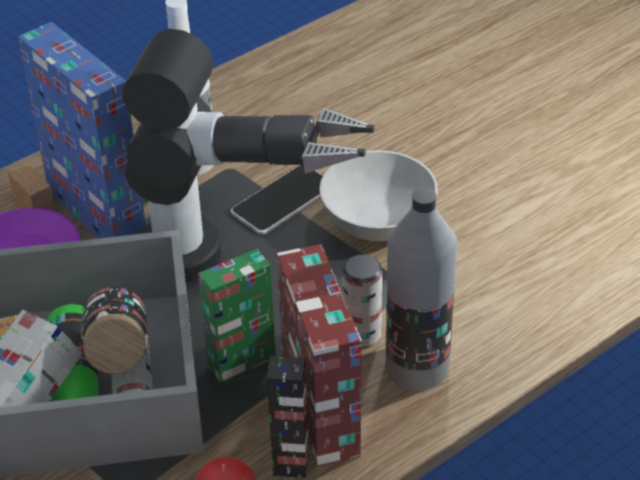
[request] Is the box at (x=238, y=315) less than 4 feet out from the lens?
Options: Yes | No
[reply] No
[request] Depth comparison between the bowl at (x=373, y=192) and the can at (x=364, y=296): which is farther?
Options: the can | the bowl
[reply] the bowl
[request] Looking at this photo, what's the depth of the phone at (x=279, y=200)?
Options: 10.4 feet | 7.3 feet | 14.8 feet
[reply] 7.3 feet
[request] At what distance from the camera does the point at (x=302, y=474) appear?
Options: 3.1 feet | 6.0 feet | 11.5 feet | 1.6 feet
[reply] 6.0 feet
